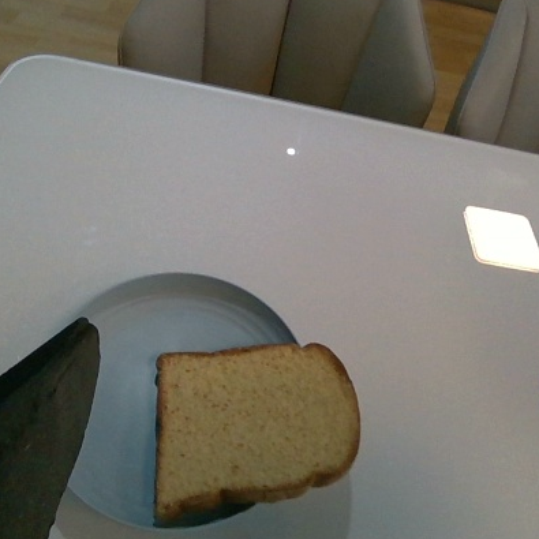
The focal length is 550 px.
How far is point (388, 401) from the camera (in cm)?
45.1
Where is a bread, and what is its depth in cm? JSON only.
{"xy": [259, 423], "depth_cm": 37.6}
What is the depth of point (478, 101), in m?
0.81
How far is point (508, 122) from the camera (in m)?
0.87
